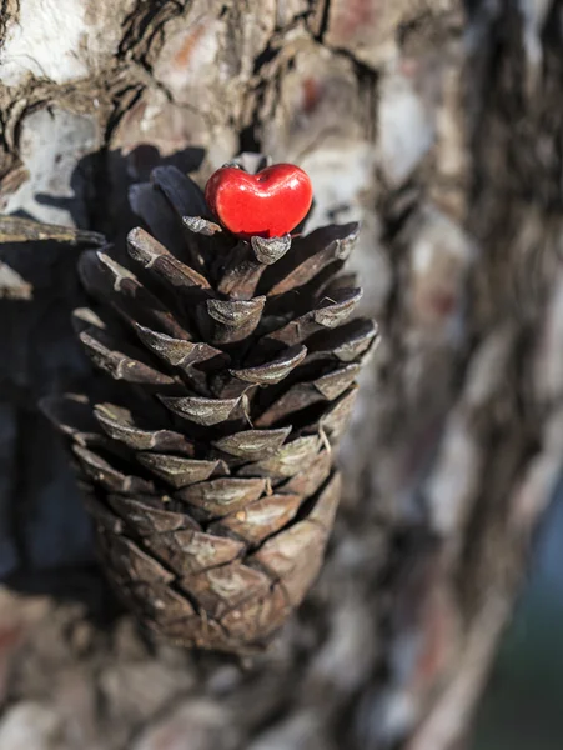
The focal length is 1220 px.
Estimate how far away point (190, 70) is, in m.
0.223
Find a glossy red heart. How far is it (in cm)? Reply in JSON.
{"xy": [260, 199], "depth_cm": 18.5}
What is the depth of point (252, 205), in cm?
18.5
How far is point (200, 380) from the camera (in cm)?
20.0
